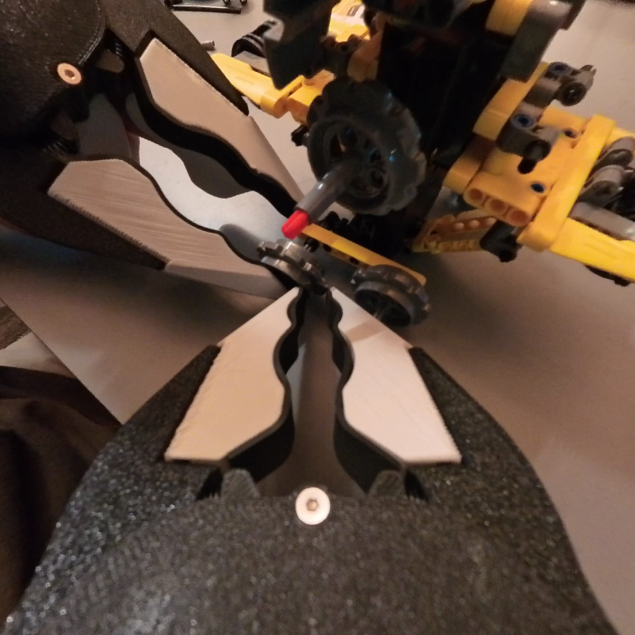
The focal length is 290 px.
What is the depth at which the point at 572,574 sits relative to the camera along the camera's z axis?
0.154 ft

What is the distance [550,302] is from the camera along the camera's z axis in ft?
0.532

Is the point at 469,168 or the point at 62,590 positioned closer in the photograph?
the point at 62,590

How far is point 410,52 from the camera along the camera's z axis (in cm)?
7.2

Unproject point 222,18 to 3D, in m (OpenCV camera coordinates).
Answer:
(-0.087, -0.276, 0.274)

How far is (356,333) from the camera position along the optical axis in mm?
102

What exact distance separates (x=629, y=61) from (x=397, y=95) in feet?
1.011

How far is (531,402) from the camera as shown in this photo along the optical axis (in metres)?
0.143

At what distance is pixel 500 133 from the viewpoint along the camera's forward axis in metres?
0.085

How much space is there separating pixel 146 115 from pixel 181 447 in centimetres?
12.8

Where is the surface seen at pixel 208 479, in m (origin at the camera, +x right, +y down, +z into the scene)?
(-0.022, 0.033, 0.060)

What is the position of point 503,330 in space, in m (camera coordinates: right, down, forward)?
(0.100, 0.007, 0.157)

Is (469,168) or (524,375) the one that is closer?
(469,168)

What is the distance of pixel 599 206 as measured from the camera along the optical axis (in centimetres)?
9.0

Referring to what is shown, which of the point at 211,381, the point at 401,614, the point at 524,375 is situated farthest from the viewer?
the point at 524,375

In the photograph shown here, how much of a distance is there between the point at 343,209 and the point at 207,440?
161 mm

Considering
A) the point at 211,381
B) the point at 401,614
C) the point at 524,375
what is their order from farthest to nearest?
the point at 524,375, the point at 211,381, the point at 401,614

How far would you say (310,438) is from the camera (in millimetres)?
140

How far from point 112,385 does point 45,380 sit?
0.533 ft

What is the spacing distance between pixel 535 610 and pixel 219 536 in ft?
0.154

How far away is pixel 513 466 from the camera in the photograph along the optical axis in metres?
0.062

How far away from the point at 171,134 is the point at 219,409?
116mm
